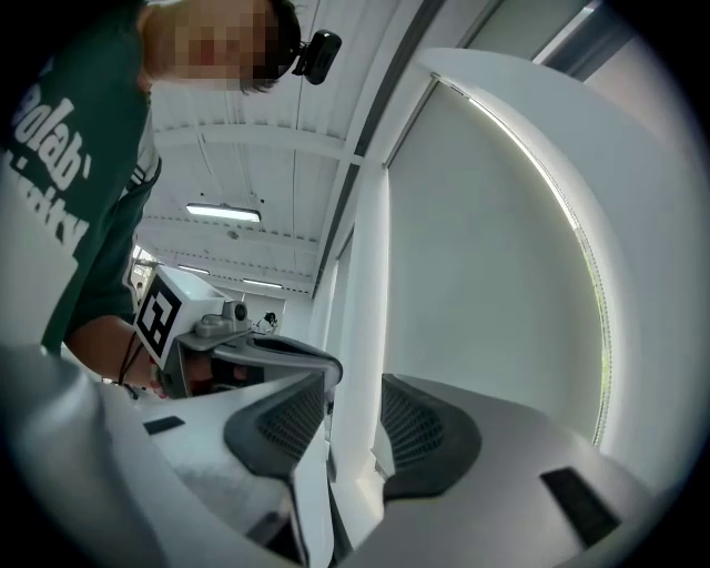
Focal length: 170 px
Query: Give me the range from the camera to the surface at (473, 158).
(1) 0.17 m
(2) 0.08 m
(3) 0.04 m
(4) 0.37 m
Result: 4
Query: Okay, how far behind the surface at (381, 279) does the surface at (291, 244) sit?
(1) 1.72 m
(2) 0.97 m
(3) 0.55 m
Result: 1
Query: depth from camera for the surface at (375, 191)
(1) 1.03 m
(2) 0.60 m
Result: 1
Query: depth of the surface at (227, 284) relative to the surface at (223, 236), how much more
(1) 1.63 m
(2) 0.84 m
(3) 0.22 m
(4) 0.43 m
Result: 1
